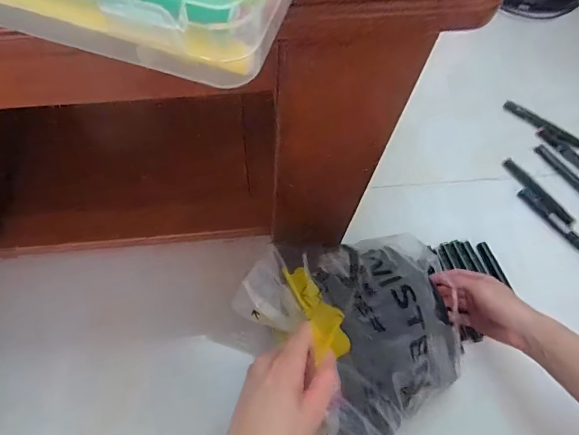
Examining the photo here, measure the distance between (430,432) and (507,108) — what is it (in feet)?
1.97

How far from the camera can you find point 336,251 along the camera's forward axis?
0.50m

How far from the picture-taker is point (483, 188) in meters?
0.74

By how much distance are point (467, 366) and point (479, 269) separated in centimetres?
15.1

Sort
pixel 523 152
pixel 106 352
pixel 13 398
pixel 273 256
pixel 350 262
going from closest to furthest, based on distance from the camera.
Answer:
pixel 273 256
pixel 350 262
pixel 13 398
pixel 106 352
pixel 523 152

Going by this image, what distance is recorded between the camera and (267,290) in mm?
393

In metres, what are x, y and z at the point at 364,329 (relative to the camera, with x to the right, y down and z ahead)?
(0.073, 0.111, 0.399)

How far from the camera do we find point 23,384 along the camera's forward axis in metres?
0.56

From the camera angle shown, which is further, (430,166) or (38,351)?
(430,166)

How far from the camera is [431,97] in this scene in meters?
0.75

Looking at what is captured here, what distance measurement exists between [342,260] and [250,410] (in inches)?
8.55

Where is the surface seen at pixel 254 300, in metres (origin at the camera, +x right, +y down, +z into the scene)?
(-0.035, 0.083, 0.394)

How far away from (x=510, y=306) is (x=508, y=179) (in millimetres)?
315

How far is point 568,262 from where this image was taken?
0.68 meters

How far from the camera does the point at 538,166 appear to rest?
0.74m

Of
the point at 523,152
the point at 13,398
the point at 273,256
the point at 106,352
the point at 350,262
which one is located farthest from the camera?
the point at 523,152

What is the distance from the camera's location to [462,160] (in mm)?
752

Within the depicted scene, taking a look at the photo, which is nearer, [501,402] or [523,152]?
[501,402]

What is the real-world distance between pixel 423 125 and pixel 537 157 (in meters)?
0.21

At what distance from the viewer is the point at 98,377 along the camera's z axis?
605 millimetres

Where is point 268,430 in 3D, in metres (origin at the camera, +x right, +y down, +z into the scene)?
(-0.016, 0.156, 0.290)

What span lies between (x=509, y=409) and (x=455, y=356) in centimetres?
16.3

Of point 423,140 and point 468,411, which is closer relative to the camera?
point 468,411
